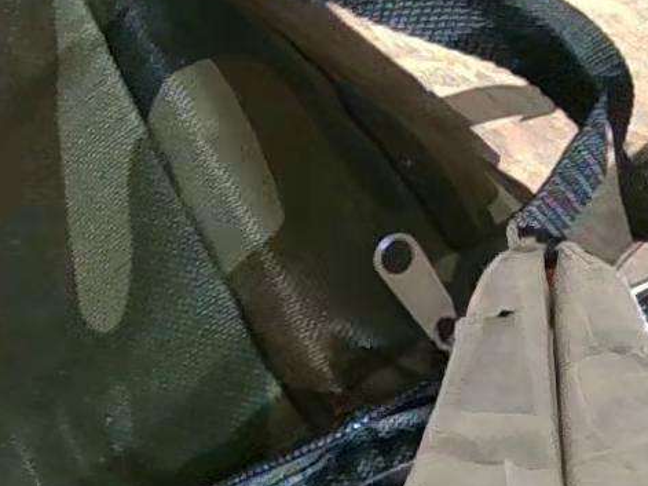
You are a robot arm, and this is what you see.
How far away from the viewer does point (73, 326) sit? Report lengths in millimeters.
204 mm
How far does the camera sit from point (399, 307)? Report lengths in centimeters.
18.1 cm
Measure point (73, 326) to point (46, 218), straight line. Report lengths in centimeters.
2.6 cm
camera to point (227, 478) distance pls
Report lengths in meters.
0.179 m
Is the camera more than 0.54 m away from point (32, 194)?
no
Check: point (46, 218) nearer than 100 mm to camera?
no
